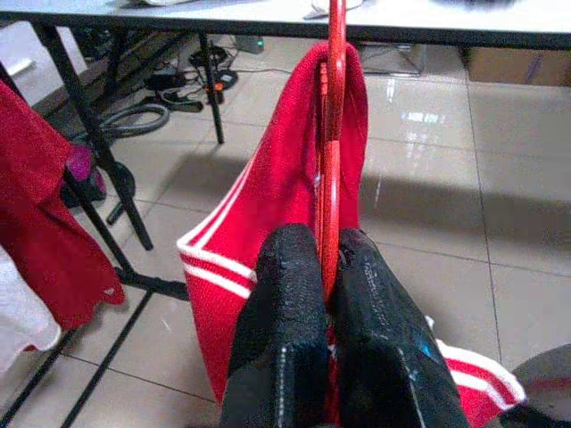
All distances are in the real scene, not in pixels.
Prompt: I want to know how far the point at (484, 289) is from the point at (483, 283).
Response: The distance is about 0.8 inches.

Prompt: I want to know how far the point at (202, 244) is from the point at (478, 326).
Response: The distance is about 38.6 inches.

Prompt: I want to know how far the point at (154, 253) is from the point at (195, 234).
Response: The distance is about 42.5 inches.

